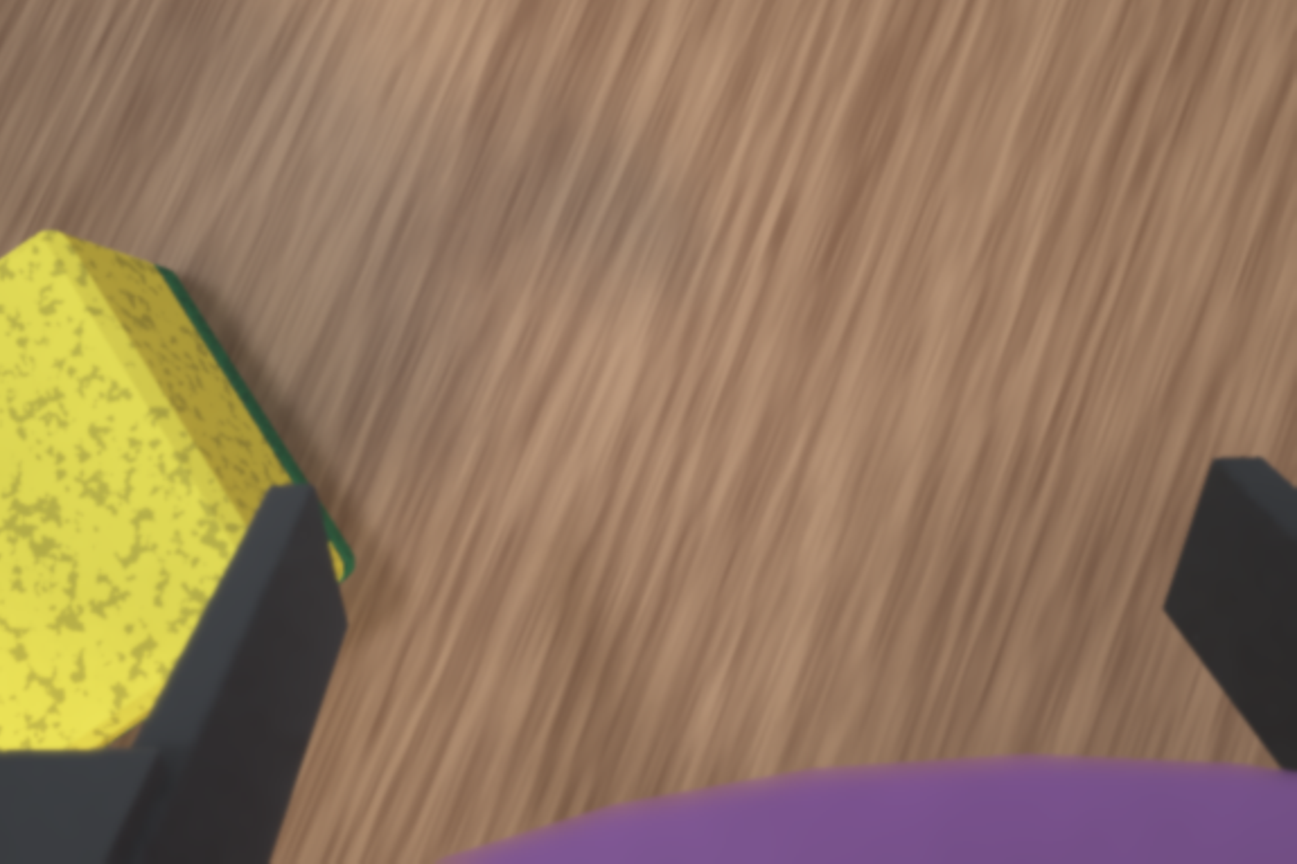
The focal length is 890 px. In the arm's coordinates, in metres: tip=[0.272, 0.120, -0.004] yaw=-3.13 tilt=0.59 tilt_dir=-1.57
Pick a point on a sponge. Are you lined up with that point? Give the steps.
Sponge: pixel (41, 510)
Spot straight below the gripper: (693, 490)
Error right in the image ~ -0.092 m
Error up in the image ~ 0.003 m
Image right, in the arm's axes = (cos(yaw), sin(yaw)) = (cos(-3.13), sin(-3.13)) = (-1.000, -0.012)
Image up, in the arm's axes = (-sin(yaw), cos(yaw)) = (0.012, -1.000)
Move = error right * image right + error up * image up = -0.092 * (-1.000, -0.012) + 0.003 * (0.012, -1.000) = (0.092, -0.002) m
Goal = tip + move = (0.272, 0.120) + (0.092, -0.002) = (0.364, 0.118) m
Distance to move = sqrt(0.092**2 + (-0.002)**2) = 0.092 m
Lined up (within 0.02 m)? 0.092 >= 0.02, so no
